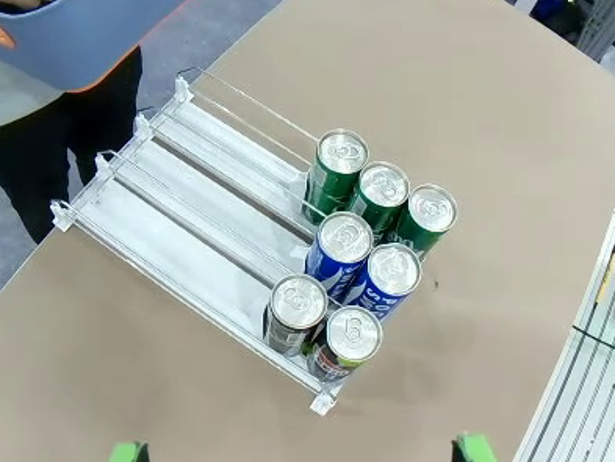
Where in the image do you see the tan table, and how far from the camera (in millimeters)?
[473, 82], 819 millimeters

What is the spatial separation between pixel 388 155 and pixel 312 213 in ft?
0.50

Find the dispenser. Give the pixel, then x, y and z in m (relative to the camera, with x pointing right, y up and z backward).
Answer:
(191, 182), at (-0.138, 0.059, -0.664)

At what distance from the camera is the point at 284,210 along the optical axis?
0.67 m

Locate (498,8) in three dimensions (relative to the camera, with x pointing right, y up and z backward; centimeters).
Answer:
(33.7, 39.9, -91.3)

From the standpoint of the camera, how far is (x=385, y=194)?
539mm

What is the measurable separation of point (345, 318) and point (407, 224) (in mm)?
117

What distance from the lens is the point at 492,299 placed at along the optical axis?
0.67 meters

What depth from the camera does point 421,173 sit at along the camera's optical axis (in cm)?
73.0

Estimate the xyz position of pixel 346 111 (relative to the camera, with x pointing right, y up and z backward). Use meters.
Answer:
(0.053, 0.161, -0.752)

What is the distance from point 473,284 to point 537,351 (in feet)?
0.39

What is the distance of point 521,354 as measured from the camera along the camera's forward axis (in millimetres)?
645

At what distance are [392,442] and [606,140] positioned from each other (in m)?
0.60

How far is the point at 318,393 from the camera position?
22.78 inches

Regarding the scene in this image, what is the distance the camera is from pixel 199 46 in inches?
75.82

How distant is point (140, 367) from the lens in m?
0.57

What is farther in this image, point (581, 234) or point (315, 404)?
point (581, 234)

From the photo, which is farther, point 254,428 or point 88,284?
point 88,284

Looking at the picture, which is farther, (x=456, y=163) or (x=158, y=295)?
(x=456, y=163)
